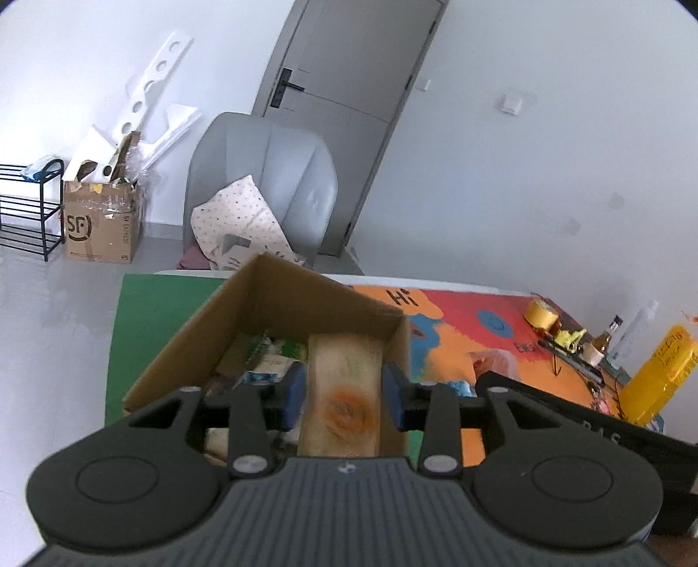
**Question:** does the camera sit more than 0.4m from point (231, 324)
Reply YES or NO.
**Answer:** NO

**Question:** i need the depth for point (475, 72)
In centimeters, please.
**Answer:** 129.9

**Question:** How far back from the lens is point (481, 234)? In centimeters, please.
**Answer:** 131.8

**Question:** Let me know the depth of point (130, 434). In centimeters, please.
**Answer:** 6.1

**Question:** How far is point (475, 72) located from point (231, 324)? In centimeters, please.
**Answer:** 172.9

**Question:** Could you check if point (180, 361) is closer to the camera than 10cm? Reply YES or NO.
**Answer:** NO

